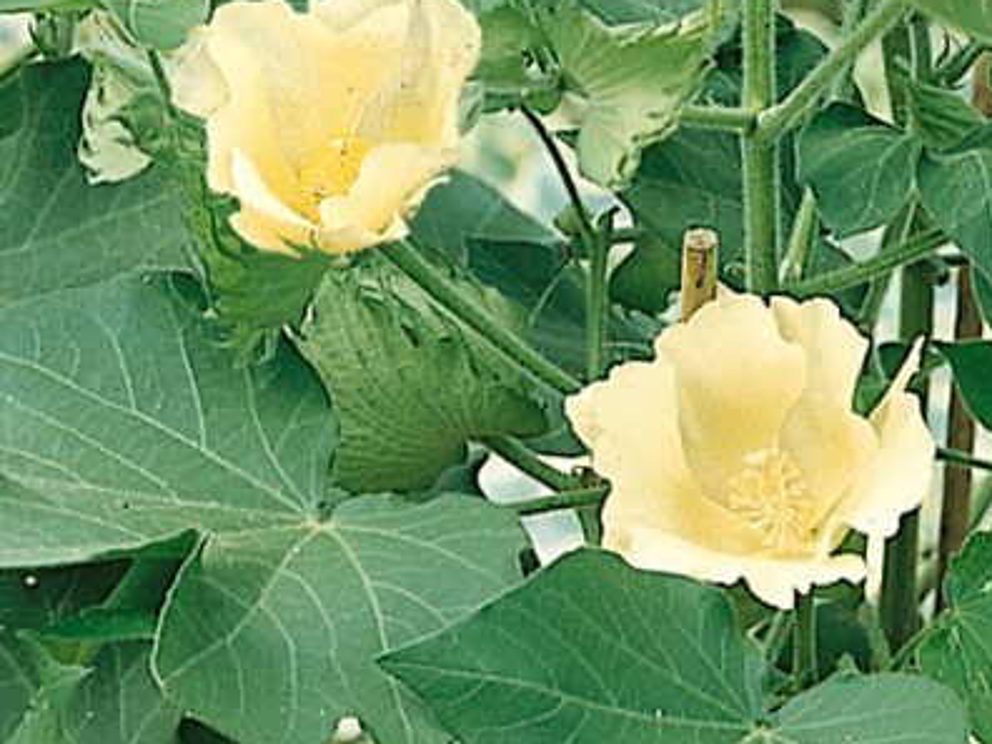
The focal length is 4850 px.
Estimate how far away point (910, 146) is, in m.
1.193
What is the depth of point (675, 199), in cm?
129.2
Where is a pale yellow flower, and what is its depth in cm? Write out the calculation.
Location: (752, 449)
Endpoints: (579, 437), (933, 454)
Span in pixels = √((933 − 579)² + (454 − 437)²) = 354 px
True span ≈ 8.1 cm
Distance = focal length × true span ÷ span in pixels = 4850 × 8.1 ÷ 354 = 111.0 cm
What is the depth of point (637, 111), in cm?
110.9
